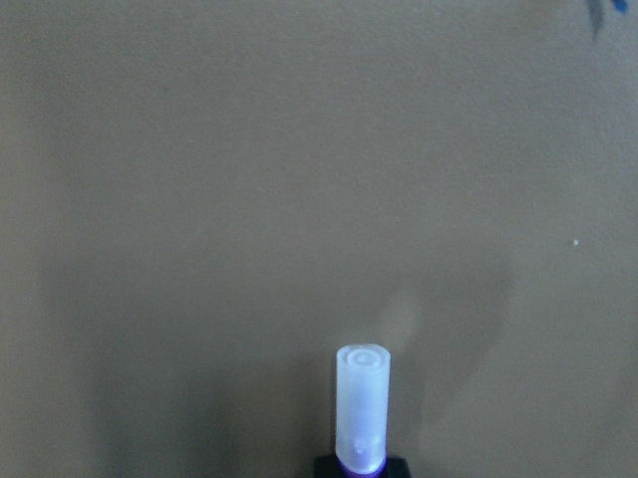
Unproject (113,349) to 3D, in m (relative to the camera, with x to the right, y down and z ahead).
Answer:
(-0.064, 0.035, 0.142)

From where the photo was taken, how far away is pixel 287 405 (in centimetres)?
14.9

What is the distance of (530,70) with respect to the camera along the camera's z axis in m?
0.118

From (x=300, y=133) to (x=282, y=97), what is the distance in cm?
1.0

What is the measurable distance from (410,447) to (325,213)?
0.282ft

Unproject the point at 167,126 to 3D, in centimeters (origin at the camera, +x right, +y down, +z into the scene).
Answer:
(-4.0, -2.9, 12.2)

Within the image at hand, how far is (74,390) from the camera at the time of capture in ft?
0.482

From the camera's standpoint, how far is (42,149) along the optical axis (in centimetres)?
12.4

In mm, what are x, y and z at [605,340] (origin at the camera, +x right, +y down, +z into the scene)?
(88, 32, 142)

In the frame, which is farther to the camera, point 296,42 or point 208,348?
point 208,348

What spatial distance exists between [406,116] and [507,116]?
0.088ft

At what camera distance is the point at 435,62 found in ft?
0.385

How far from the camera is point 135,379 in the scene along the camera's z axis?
5.74 inches

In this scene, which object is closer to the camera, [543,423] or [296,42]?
[296,42]

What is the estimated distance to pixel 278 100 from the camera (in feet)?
0.393

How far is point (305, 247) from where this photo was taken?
5.22 inches

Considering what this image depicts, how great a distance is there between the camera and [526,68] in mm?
118

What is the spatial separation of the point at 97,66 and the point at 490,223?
0.371 ft

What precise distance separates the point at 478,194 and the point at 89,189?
4.23 inches

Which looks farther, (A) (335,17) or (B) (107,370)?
(B) (107,370)

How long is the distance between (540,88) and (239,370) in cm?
11.8
